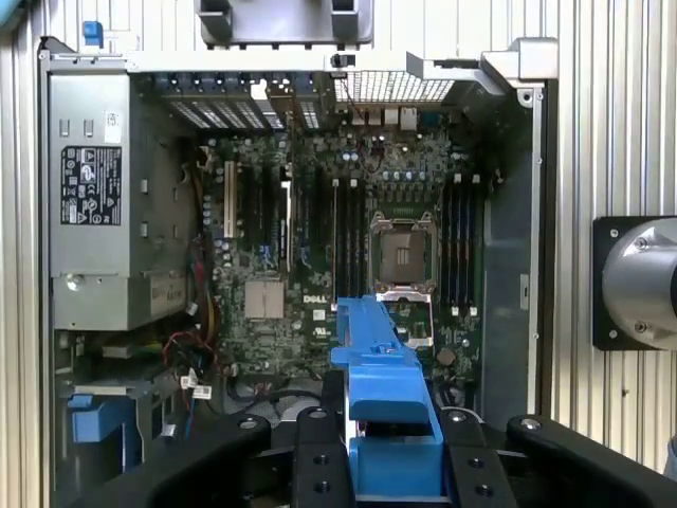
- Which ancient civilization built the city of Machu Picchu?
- The Inca civilization built Machu Picchu.
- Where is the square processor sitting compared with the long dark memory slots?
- The processor sits between two groups of memory slots.
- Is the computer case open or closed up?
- Open, with its insides showing
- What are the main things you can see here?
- Computer case, motherboard, power supply, blue plastic part, black gripper
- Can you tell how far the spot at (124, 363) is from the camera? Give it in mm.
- 407 mm.
